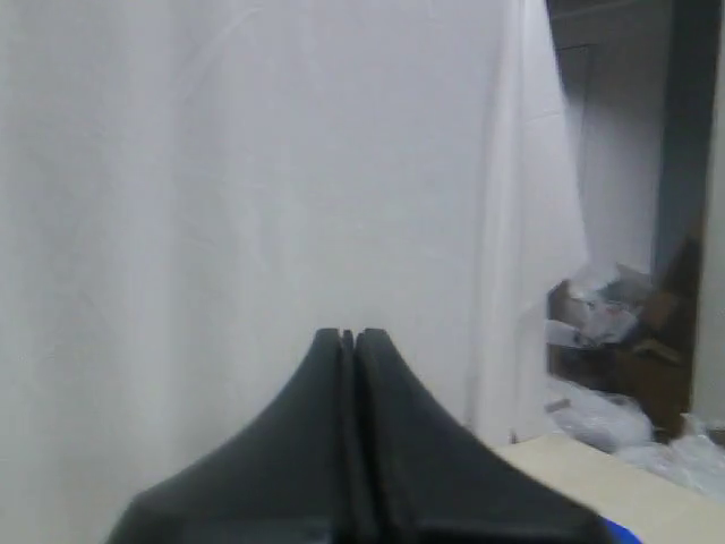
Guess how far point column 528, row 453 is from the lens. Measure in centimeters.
101.5 cm.

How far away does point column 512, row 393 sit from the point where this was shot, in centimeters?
101.2 cm.

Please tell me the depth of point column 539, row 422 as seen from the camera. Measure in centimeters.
107.3 cm.

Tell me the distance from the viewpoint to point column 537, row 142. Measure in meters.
0.898 m.

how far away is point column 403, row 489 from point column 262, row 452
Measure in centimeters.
1.9 cm.

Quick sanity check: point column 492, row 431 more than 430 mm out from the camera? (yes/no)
Yes.

